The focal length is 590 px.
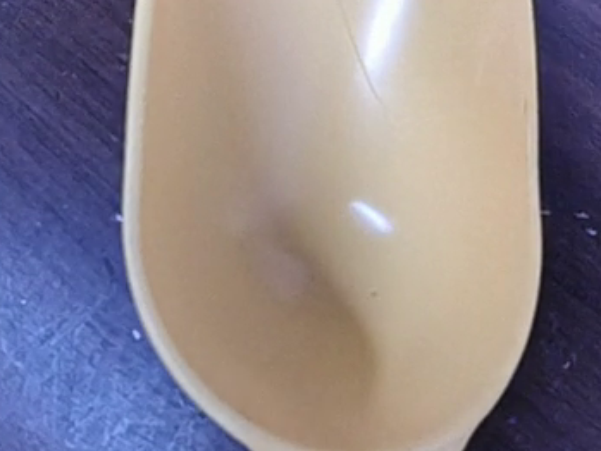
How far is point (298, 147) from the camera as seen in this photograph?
3.56 inches

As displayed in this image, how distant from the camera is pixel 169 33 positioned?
0.271 feet

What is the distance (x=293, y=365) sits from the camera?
0.082 meters

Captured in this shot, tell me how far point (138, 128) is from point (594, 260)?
9.3cm

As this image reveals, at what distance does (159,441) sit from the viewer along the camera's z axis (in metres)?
0.111

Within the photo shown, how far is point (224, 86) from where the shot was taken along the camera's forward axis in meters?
0.088

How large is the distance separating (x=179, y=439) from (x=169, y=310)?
0.147 feet

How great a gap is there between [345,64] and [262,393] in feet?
0.169

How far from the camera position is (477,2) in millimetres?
87

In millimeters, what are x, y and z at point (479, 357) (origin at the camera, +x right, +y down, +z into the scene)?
(25, 18, 78)

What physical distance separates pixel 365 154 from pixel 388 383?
0.035 metres

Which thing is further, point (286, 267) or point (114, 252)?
point (114, 252)

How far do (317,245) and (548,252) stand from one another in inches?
2.09

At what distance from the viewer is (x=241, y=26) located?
0.286 ft

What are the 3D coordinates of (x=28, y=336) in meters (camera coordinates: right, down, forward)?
(-0.060, 0.023, 0.116)

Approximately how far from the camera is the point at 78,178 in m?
0.121

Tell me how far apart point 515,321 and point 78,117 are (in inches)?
3.92

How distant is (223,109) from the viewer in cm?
8.8

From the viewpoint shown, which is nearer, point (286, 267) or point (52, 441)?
point (286, 267)

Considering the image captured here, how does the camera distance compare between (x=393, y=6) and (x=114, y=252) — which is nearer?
(x=393, y=6)

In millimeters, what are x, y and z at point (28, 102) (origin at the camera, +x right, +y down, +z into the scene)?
(-64, -30, 125)
